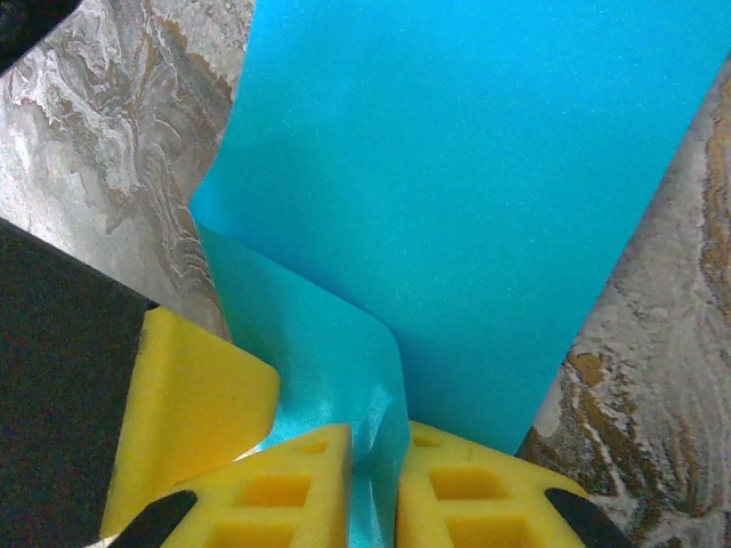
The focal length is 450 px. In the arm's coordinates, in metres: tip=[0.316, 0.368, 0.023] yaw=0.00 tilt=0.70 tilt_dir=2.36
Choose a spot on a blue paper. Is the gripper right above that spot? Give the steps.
Blue paper: pixel (448, 162)
Spot straight below the gripper: (372, 443)
Error right in the image ~ 0.018 m
Error up in the image ~ 0.057 m
Image right, in the arm's axes = (cos(yaw), sin(yaw)) = (cos(0.00), sin(0.00)) = (1.000, 0.000)
Image up, in the arm's axes = (-sin(yaw), cos(yaw)) = (0.000, 1.000)
Move = error right * image right + error up * image up = 0.018 * (1.000, 0.000) + 0.057 * (0.000, 1.000) = (0.018, 0.057) m
New position = tip + move = (0.316, 0.368) + (0.018, 0.057) = (0.334, 0.425) m
Length of the move = sqrt(0.018**2 + 0.057**2) = 0.060 m
Lined up (within 0.02 m)? 0.060 >= 0.02, so no
